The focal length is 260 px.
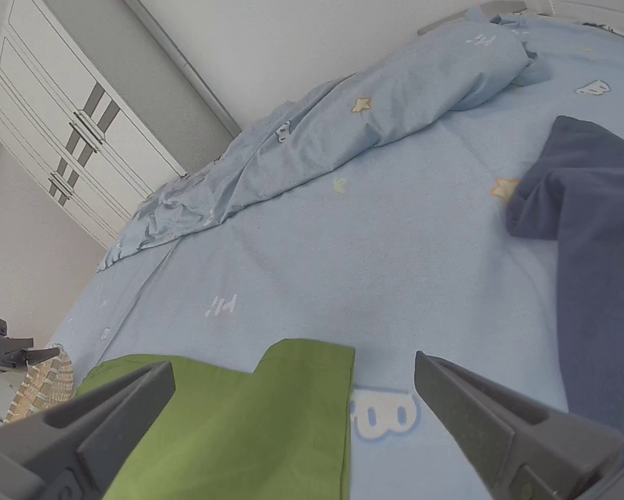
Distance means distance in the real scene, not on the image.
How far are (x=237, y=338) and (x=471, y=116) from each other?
1.308 ft

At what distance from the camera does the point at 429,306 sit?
18.2cm

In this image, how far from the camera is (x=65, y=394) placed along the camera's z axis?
13.15 inches

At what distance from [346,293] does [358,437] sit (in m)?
0.12

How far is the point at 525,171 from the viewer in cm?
20.0

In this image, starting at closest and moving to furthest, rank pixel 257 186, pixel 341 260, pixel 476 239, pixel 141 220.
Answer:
1. pixel 476 239
2. pixel 341 260
3. pixel 257 186
4. pixel 141 220

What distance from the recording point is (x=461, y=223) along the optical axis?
0.690 ft

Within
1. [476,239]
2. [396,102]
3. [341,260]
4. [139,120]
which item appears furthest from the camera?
[139,120]

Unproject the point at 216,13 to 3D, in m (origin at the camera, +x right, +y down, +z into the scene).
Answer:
(-0.469, -1.218, 0.992)

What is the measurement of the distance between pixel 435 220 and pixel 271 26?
54.13 inches

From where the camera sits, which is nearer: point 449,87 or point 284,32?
point 449,87

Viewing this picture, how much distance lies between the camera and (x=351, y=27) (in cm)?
98.5

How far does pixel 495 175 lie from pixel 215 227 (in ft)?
1.57

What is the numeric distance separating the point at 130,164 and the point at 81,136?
0.39m

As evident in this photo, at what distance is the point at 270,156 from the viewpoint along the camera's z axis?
0.47m

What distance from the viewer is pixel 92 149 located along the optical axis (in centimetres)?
114.8

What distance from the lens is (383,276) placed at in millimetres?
223

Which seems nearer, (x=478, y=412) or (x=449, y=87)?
(x=478, y=412)

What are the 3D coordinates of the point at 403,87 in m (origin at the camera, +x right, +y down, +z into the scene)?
(0.142, -0.238, 0.342)

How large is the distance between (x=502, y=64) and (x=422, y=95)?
0.406ft

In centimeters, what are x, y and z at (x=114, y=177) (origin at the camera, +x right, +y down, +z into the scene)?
(-119.2, -42.8, 129.1)

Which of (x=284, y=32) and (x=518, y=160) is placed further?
(x=284, y=32)

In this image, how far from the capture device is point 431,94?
321mm
